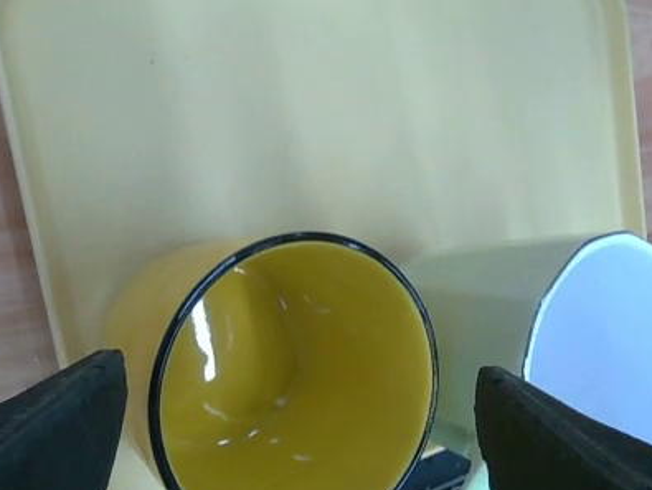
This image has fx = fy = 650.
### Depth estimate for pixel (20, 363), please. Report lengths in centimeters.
21.4 centimeters

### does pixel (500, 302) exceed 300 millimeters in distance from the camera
No

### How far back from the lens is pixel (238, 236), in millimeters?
253 millimeters

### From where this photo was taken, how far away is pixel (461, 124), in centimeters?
30.9 centimeters

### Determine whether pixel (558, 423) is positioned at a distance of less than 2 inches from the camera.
No

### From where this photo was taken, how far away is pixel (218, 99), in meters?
0.249 meters

